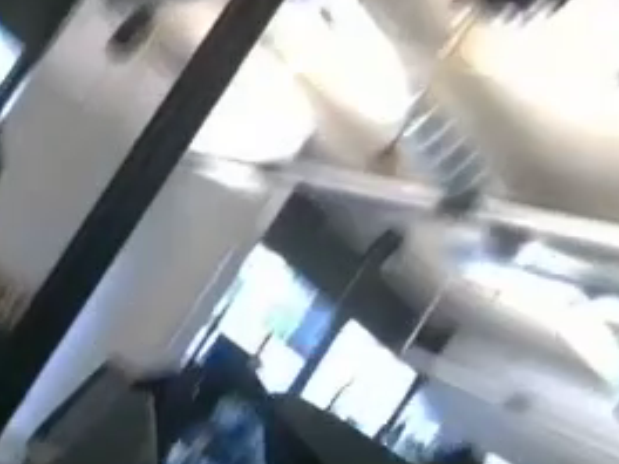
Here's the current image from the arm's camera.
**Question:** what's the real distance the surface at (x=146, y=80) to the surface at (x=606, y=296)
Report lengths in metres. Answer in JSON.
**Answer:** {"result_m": 2.765}

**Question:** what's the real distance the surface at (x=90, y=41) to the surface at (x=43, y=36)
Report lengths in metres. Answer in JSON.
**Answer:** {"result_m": 0.304}

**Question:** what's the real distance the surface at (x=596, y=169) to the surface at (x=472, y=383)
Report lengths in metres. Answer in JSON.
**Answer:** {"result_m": 1.915}

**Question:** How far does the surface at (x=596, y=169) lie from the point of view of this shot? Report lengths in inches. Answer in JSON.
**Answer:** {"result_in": 143.9}

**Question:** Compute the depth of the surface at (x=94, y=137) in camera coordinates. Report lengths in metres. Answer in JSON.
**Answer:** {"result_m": 4.499}

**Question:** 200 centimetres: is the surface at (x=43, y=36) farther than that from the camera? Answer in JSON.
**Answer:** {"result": true}

